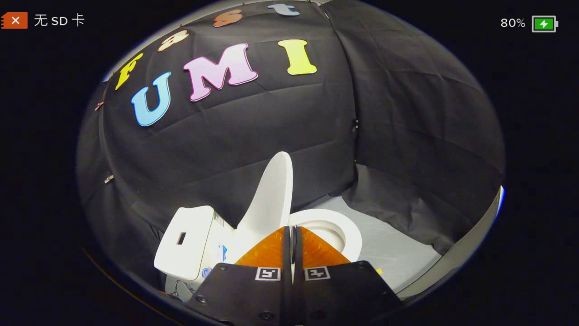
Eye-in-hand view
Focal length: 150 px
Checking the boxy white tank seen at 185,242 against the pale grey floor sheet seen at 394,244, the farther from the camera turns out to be the pale grey floor sheet.
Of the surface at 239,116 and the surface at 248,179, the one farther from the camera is the surface at 248,179.
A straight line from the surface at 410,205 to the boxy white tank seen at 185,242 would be 113.9cm long.
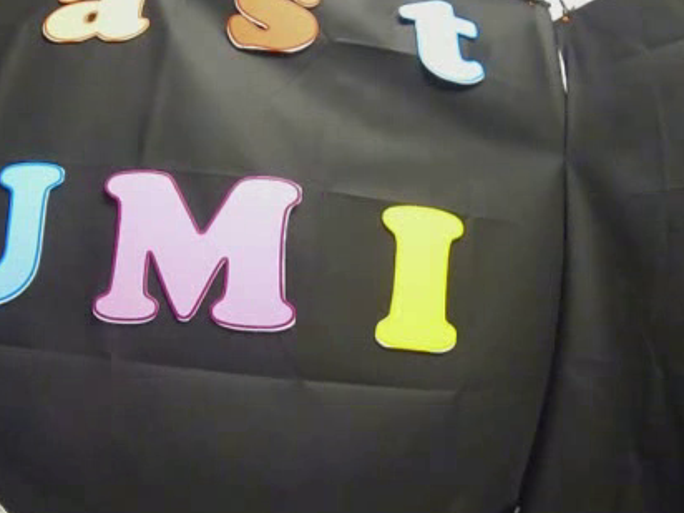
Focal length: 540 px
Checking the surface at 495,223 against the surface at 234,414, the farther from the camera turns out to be the surface at 495,223.
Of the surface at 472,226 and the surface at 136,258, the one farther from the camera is the surface at 472,226.
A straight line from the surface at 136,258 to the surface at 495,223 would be 68.9cm long.
